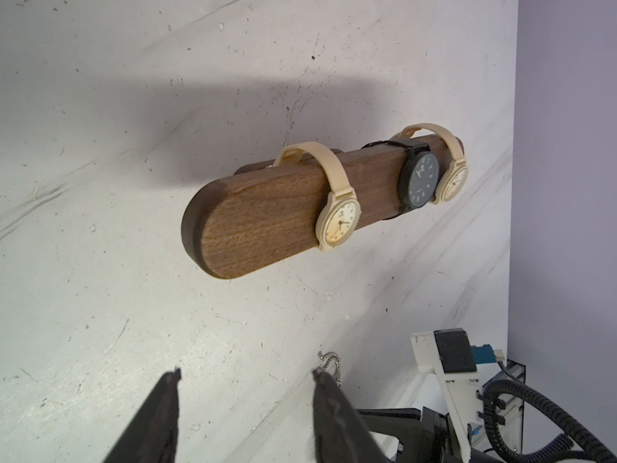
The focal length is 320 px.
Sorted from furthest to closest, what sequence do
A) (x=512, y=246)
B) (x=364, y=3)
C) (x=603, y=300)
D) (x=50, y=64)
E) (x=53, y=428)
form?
(x=512, y=246)
(x=603, y=300)
(x=364, y=3)
(x=53, y=428)
(x=50, y=64)

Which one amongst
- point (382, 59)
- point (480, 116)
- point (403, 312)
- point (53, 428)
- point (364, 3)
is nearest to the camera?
point (53, 428)

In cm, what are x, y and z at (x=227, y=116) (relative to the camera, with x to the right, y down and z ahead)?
(-6.3, -8.4, 24.1)

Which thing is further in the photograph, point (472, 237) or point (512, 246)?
point (512, 246)

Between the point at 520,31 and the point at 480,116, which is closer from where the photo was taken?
the point at 480,116

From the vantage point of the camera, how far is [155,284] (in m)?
0.217

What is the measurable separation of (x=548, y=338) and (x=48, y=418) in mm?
747

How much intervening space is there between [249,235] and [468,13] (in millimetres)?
476

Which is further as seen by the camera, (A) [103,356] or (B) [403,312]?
(B) [403,312]

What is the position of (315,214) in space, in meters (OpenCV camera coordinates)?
(0.002, -0.010, 0.198)

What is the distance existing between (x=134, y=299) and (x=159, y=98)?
13.1 cm

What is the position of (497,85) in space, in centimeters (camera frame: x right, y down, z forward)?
(28.1, -21.1, 54.1)

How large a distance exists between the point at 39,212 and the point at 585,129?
0.737 meters

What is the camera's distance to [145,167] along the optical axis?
20.4 centimetres

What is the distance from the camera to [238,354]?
271mm

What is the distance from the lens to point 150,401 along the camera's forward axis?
0.251ft

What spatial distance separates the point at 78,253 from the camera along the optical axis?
18.2cm

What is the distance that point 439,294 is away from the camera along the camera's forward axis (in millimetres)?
481

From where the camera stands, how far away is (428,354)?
1.039 ft

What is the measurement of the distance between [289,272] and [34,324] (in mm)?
193

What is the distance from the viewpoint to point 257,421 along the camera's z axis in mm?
292

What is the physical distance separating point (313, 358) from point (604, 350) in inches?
21.16

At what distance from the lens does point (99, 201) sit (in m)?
0.186
